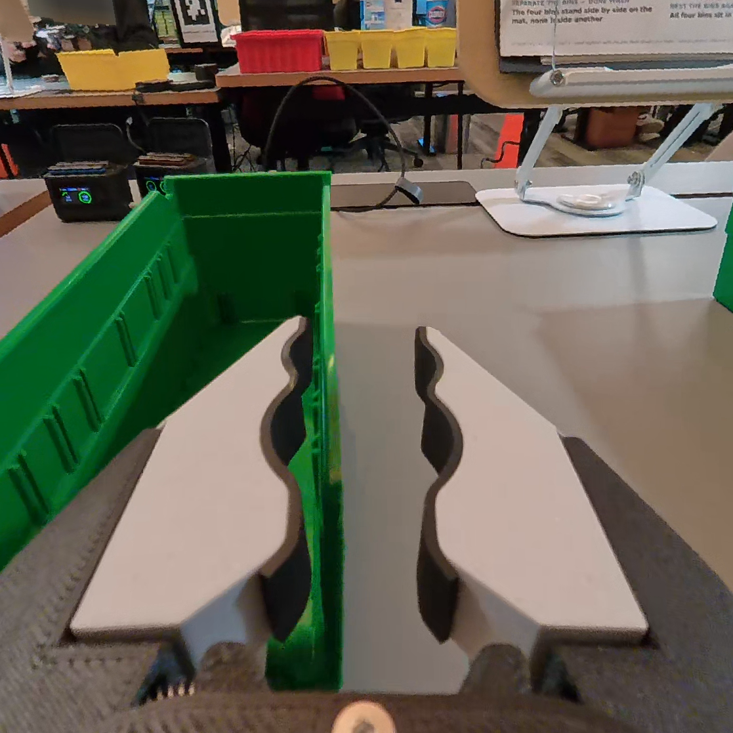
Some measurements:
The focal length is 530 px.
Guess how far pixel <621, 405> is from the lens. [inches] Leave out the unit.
11.7
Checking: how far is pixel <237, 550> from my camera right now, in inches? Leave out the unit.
2.8
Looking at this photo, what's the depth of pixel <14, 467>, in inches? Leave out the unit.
6.1
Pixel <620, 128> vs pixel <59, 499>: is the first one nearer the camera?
No
